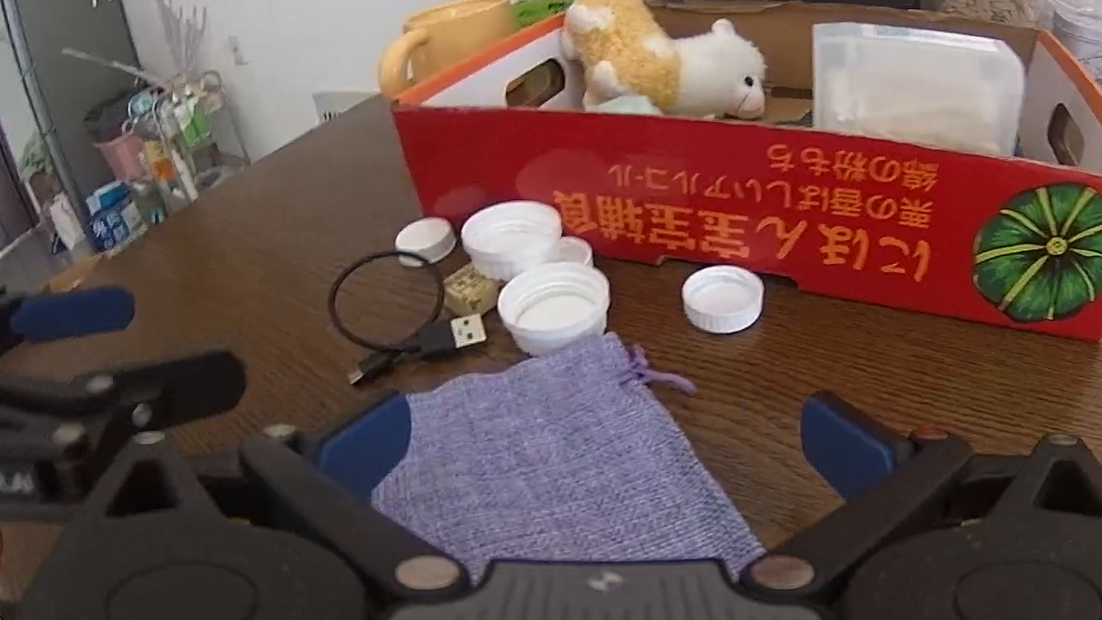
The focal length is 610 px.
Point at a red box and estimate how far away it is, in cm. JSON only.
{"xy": [770, 227], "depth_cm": 21.9}
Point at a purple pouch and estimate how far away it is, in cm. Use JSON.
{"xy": [559, 471], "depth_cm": 17.0}
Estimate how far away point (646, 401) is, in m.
0.188
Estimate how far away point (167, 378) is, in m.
0.125
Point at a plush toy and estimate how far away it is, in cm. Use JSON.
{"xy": [664, 65], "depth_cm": 34.4}
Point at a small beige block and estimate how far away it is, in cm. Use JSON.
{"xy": [471, 290], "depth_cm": 24.2}
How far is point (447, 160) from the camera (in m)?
0.274
